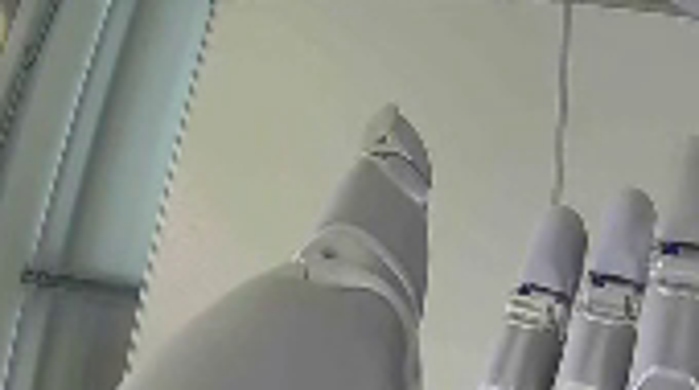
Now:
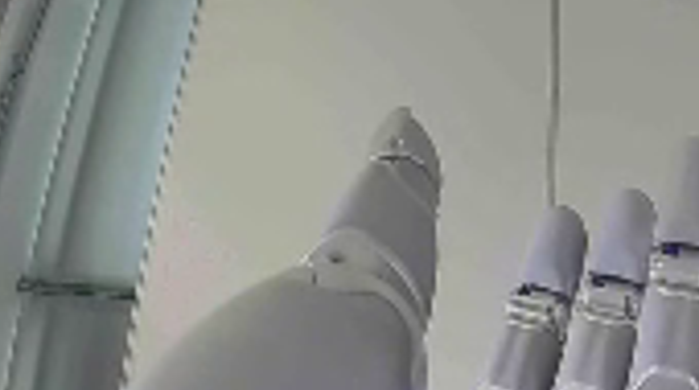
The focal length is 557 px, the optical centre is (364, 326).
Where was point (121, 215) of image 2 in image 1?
[128, 211]
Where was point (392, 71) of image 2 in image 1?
[403, 87]
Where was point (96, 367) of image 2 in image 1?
[99, 361]
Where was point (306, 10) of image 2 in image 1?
[319, 20]
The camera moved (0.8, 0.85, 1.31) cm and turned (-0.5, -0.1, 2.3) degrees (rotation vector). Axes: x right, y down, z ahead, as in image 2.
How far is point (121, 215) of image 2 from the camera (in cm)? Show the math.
In image 1: (128, 211)
Lens distortion: too large to triangulate
Estimated depth ≈ 177.0 cm
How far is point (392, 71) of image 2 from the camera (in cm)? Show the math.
In image 1: (403, 87)
Lens distortion: too large to triangulate
Estimated depth ≈ 109.9 cm
